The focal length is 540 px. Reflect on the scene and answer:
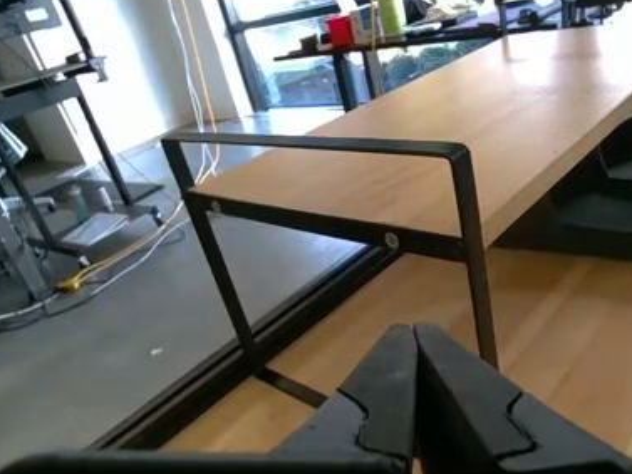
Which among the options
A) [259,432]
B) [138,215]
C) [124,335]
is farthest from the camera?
[138,215]

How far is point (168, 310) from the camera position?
2.428 m

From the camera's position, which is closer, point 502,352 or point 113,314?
point 502,352

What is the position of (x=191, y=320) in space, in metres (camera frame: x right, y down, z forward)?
(-0.507, 0.350, 2.294)

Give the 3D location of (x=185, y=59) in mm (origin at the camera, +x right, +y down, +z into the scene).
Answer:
(-1017, -1399, 4439)

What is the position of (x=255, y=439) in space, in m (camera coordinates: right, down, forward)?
(-0.037, 0.127, 0.339)

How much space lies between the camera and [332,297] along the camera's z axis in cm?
45.6

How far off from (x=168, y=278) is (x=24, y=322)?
2.384ft

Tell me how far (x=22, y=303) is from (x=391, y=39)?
2232mm

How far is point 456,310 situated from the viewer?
0.404 m

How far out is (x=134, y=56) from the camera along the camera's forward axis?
13.923 feet

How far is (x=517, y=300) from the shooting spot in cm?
39.4

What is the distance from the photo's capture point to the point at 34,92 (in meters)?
2.765

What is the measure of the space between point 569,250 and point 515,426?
0.412 meters

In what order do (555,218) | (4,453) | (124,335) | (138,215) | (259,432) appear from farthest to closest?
(138,215) → (124,335) → (4,453) → (555,218) → (259,432)

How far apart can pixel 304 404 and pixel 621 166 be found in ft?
1.215

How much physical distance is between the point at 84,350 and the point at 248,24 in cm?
283.5

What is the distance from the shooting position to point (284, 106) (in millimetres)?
4261

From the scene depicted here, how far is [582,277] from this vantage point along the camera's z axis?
1.307 feet

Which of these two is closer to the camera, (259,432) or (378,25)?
(259,432)

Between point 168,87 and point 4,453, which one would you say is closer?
point 4,453

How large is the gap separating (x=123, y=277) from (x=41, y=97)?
37.67 inches

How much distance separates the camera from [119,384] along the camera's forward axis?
6.586 feet
